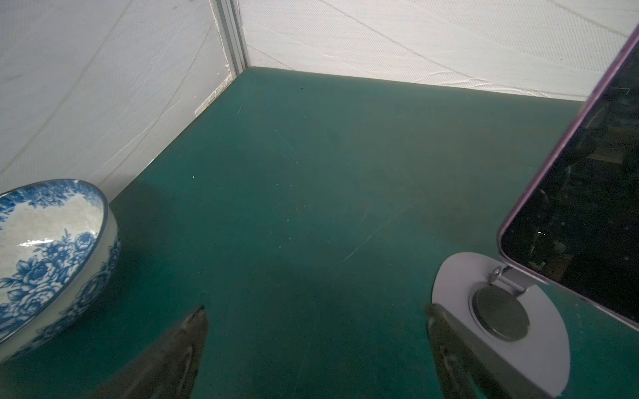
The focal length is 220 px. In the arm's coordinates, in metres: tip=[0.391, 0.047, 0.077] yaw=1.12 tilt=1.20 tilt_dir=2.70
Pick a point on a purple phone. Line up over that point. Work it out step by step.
Purple phone: at (569, 231)
Where the gripper would land: (318, 349)
Error right in the picture ≈ 0.116 m
Error up in the picture ≈ 0.029 m
Picture right, in the arm's axes = (cos(yaw), sin(yaw)) = (cos(1.12), sin(1.12)) = (0.436, 0.900)
Picture up, in the arm's axes = (-sin(yaw), cos(yaw)) = (-0.900, 0.436)
Move = error right × picture right + error up × picture up = 0.116 × (0.436, 0.900) + 0.029 × (-0.900, 0.436) = (0.024, 0.117) m
Goal = tip + move = (0.391, 0.047) + (0.024, 0.117) = (0.415, 0.164) m
Length of the move = √(0.024² + 0.117²) = 0.119 m
Lined up before moving (within 0.02 m)? 0.119 ≥ 0.02, so no
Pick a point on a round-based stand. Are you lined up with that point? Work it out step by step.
Round-based stand: at (520, 326)
Where the gripper would land: (318, 349)
Error right in the picture ≈ 0.132 m
Error up in the picture ≈ 0.009 m
Picture right, in the arm's axes = (cos(yaw), sin(yaw)) = (cos(1.12), sin(1.12)) = (0.436, 0.900)
Picture up, in the arm's axes = (-sin(yaw), cos(yaw)) = (-0.900, 0.436)
Move = error right × picture right + error up × picture up = 0.132 × (0.436, 0.900) + 0.009 × (-0.900, 0.436) = (0.049, 0.123) m
Goal = tip + move = (0.391, 0.047) + (0.049, 0.123) = (0.440, 0.170) m
Length of the move = √(0.049² + 0.123²) = 0.132 m
Lined up (within 0.02 m)? 0.132 ≥ 0.02, so no
